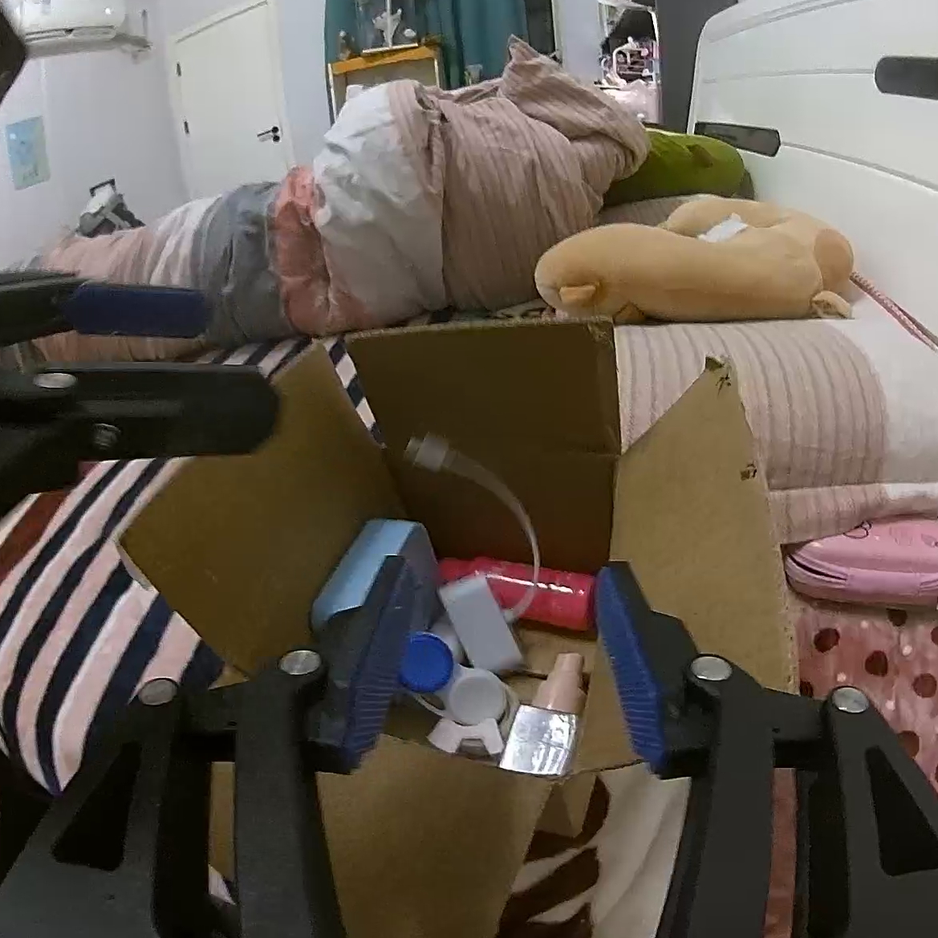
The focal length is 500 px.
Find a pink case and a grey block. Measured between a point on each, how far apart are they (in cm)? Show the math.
Pink case: at (869, 561), depth ≈ 23.9 cm
Grey block: at (481, 618), depth ≈ 25.0 cm
Offset across the image ≈ 24.2 cm
Depth offset = 25.0 - 23.9 = 1.1 cm
Straight-line distance = sqrt(offset across the image^2 + depth offset^2) = sqrt(24.2^2 + 1.1^2) = 24.2 cm
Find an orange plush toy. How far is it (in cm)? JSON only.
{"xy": [700, 259], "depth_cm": 40.8}
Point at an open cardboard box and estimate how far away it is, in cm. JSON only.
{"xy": [500, 395], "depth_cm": 23.3}
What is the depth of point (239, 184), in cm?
272.7
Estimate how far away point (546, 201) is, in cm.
56.7
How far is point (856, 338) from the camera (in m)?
0.32
